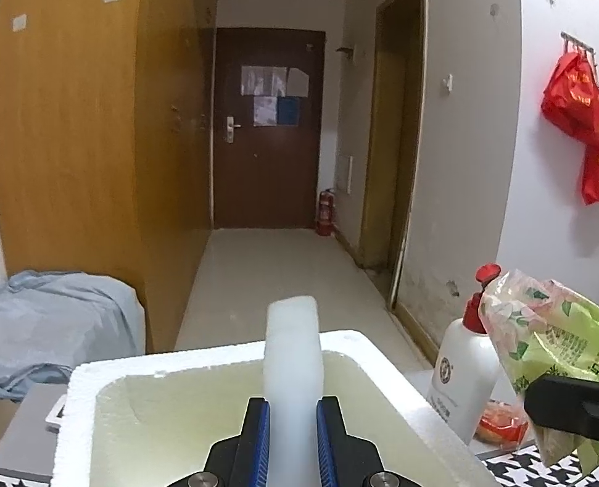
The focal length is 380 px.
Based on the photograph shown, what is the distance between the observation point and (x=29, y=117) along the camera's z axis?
3.331 feet

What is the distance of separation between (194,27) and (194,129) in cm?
70.7

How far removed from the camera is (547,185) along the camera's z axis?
1.213 metres

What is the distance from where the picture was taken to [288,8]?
3.232 meters

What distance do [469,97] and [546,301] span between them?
1.610m

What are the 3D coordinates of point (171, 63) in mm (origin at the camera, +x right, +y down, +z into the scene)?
(-572, -854, 1546)

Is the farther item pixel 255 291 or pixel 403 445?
pixel 255 291

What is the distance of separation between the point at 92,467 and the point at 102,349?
0.999m

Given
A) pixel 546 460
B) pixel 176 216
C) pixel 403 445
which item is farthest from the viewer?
pixel 176 216

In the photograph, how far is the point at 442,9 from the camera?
156.2 cm

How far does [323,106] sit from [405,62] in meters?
1.261

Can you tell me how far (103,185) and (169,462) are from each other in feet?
3.772

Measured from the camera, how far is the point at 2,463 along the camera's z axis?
24.7cm

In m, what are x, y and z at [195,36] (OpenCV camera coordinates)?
(-0.644, -1.358, 2.125)

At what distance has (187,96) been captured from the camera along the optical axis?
6.760ft

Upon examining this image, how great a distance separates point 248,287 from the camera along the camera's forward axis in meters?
2.480

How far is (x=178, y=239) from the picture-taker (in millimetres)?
1938

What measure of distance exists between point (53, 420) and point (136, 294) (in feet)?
3.148

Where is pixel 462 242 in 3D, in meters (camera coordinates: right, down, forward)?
(0.695, -0.025, 1.521)

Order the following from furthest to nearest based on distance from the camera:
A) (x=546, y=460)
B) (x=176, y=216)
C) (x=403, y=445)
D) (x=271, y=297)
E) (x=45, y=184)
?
(x=271, y=297)
(x=176, y=216)
(x=45, y=184)
(x=403, y=445)
(x=546, y=460)

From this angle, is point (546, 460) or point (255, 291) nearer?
point (546, 460)

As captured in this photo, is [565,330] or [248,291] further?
[248,291]

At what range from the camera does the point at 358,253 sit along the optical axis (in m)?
2.977
